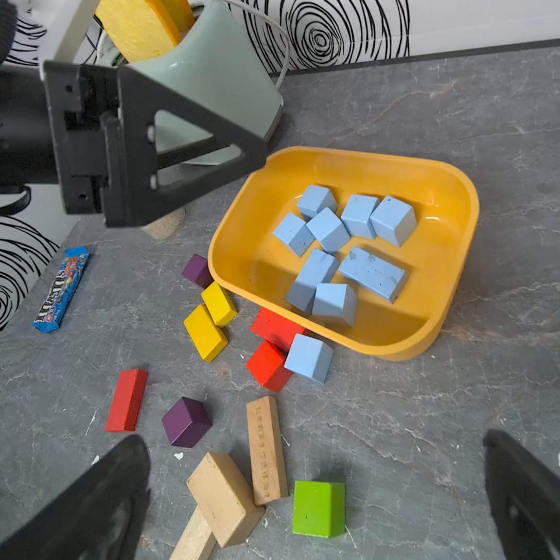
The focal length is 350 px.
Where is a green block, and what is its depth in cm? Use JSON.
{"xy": [319, 509], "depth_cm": 24.3}
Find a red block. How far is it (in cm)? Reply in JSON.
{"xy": [269, 364], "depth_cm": 31.2}
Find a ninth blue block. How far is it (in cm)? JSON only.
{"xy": [308, 356], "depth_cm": 30.0}
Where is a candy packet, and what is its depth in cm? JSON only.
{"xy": [63, 290], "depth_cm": 54.4}
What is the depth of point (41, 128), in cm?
16.7
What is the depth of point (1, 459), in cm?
44.2
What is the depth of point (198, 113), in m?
0.170
